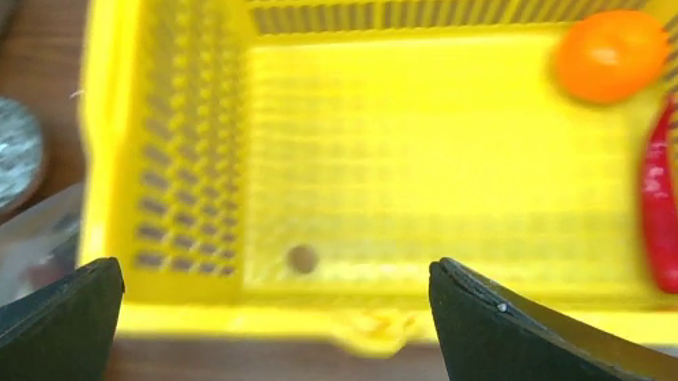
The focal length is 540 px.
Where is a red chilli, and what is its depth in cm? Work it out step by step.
Pixel: (663, 210)
Endpoints: (653, 130), (671, 292)
Size in pixels = sqrt((671 - 653)^2 + (292 - 130)^2) = 163 px
True size: about 13.6 cm
Distance from the camera = focal length * true size / size in pixels = 540 * 13.6 / 163 = 45.1 cm
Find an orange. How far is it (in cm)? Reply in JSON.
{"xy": [610, 56], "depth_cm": 44.1}
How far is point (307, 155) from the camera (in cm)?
50.6
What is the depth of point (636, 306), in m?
0.427
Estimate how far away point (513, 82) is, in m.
0.500
